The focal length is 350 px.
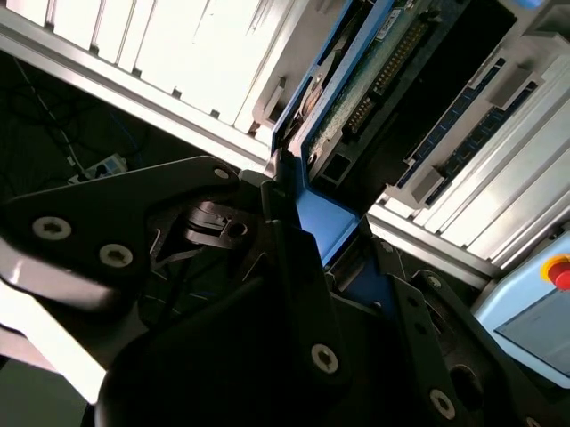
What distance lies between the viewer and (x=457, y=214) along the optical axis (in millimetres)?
393

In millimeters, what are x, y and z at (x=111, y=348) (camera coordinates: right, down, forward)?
(-31, 25, 64)

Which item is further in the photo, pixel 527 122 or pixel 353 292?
pixel 527 122

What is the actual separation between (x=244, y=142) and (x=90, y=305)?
1.002 feet

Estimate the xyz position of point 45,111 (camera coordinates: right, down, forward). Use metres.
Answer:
(-0.819, -0.345, 1.200)

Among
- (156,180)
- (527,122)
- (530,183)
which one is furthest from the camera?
(530,183)

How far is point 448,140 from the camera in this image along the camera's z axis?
34.1cm

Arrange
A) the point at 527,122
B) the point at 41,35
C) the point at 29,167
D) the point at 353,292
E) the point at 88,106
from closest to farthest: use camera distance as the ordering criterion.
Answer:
the point at 353,292 → the point at 41,35 → the point at 527,122 → the point at 88,106 → the point at 29,167

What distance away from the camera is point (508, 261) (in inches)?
16.61

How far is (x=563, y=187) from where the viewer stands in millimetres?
373

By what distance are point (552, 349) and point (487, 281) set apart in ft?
0.413

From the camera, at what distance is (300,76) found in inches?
12.51

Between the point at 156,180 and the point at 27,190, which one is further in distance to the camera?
the point at 27,190

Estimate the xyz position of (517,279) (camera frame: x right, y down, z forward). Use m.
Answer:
(0.263, 0.077, 0.393)

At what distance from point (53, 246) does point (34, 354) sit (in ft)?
0.104

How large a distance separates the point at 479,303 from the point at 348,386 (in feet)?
1.429

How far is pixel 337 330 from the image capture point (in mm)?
73

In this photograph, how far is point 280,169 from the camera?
0.473ft

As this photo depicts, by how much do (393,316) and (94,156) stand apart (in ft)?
4.605

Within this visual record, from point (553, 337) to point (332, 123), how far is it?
47.7 centimetres

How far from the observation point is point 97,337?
64mm

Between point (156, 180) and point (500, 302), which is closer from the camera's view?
point (156, 180)

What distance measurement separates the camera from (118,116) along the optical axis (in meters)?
1.207
